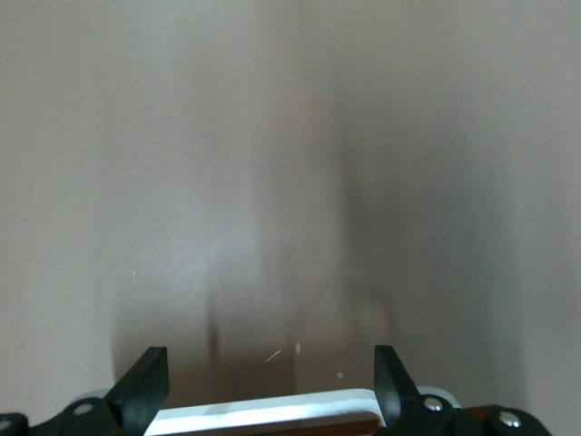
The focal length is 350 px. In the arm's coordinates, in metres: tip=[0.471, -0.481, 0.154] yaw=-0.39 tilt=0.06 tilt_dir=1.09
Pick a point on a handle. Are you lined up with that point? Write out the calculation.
Handle: pixel (272, 413)
Going straight down, the gripper lands at: (281, 282)
Offset right in the image: about -0.003 m
Offset up in the image: about -0.052 m
Image right, in the arm's axes = (cos(yaw), sin(yaw)) = (cos(-0.39), sin(-0.39)) = (0.925, -0.380)
Image up, in the arm's axes = (-sin(yaw), cos(yaw)) = (0.380, 0.925)
Move = offset right * image right + offset up * image up = -0.003 * (0.925, -0.380) + (-0.052) * (0.380, 0.925) = (-0.023, -0.047) m
Target = tip + move = (0.471, -0.481) + (-0.023, -0.047) = (0.448, -0.528) m
Length of the move = sqrt((-0.023)^2 + (-0.047)^2) = 0.052 m
Lined up (within 0.02 m)? 0.052 >= 0.02, so no
